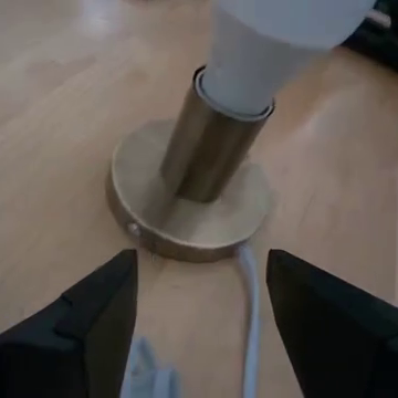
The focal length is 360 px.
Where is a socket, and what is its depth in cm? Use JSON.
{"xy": [190, 192], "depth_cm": 19.1}
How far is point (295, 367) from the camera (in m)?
0.088
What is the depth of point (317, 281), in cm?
8.2
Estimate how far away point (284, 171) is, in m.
0.260
